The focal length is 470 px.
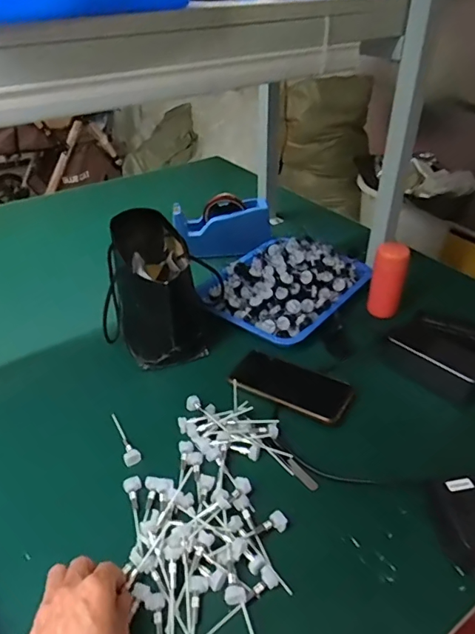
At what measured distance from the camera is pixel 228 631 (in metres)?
0.416

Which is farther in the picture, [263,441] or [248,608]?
[263,441]

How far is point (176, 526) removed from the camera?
18.78 inches

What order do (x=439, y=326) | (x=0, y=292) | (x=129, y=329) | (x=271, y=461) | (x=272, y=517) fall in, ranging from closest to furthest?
(x=272, y=517) → (x=271, y=461) → (x=129, y=329) → (x=439, y=326) → (x=0, y=292)

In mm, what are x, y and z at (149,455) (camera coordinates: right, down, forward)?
(-107, 168, 570)

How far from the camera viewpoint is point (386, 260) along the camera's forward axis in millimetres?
740

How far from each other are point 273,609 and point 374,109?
2237 millimetres

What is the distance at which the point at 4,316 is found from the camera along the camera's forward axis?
1221mm

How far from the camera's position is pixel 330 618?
429 millimetres

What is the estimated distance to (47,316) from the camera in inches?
49.40

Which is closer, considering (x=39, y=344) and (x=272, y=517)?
(x=272, y=517)

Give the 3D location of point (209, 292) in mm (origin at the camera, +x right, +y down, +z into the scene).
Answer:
(-48, -43, 815)

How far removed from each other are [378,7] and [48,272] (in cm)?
93.9

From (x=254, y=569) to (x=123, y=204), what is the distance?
99.1 centimetres

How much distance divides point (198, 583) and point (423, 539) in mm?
235

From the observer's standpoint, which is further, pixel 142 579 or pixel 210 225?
pixel 210 225

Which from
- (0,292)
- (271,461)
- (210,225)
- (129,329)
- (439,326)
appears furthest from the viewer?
(0,292)

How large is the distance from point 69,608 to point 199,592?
0.128 m

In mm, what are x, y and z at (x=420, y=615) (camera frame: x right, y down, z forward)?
(169, 275, 433)

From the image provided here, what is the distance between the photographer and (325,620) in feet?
1.399

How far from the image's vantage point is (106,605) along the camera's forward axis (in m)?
0.362

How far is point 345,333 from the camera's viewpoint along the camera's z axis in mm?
738

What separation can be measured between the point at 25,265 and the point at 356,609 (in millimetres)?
1078
